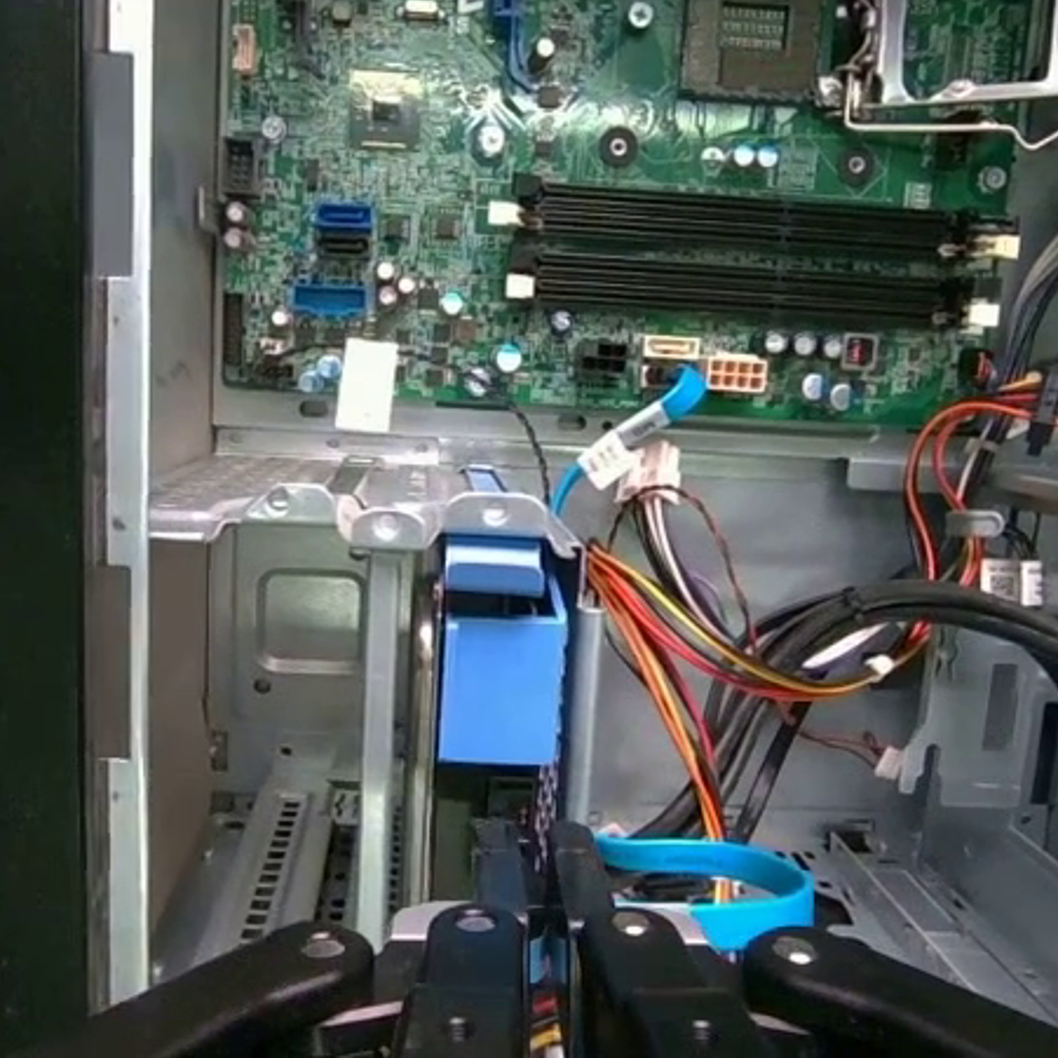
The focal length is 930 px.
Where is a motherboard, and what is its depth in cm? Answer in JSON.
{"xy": [554, 165], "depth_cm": 28.4}
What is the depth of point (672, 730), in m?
0.252
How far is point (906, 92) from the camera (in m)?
0.282
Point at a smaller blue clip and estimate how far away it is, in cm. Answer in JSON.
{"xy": [653, 859], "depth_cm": 20.9}
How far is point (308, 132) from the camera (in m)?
0.280
